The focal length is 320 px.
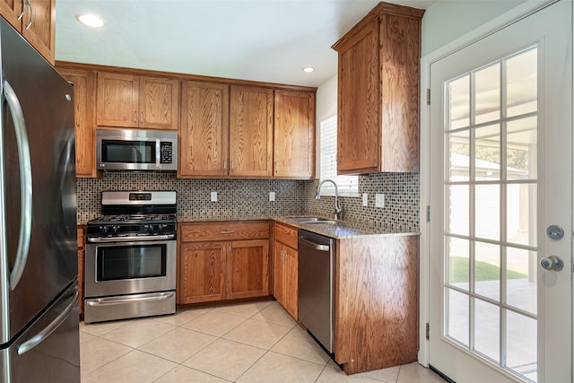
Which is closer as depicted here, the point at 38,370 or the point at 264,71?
the point at 38,370

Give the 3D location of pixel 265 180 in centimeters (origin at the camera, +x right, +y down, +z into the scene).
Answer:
(-26, -13, 400)

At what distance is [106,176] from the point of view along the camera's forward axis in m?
3.45

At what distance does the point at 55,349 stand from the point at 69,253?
404 millimetres

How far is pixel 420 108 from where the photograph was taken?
222cm

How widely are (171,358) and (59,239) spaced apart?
4.52 feet

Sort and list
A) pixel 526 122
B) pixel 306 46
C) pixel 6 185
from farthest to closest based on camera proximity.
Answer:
pixel 306 46 → pixel 526 122 → pixel 6 185

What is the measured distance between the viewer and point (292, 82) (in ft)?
12.0

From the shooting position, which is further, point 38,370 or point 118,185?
point 118,185

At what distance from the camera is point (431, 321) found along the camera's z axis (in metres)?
2.12

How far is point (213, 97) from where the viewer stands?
137 inches

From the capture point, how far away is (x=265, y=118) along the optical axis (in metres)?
3.66

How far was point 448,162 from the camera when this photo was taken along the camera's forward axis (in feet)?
6.59

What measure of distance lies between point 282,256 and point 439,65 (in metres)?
2.08

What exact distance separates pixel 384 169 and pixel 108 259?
2552 mm

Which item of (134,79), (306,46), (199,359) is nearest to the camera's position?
(199,359)

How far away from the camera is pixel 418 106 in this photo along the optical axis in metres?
2.23

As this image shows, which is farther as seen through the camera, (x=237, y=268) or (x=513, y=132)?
(x=237, y=268)

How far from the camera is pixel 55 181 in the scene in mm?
1303

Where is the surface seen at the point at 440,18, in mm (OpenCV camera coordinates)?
(972, -1093, 2041)

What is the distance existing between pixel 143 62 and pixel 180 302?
92.5 inches

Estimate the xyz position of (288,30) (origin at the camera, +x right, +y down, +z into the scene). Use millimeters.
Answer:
(10, -1206, 2428)

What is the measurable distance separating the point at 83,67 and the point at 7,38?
253 cm
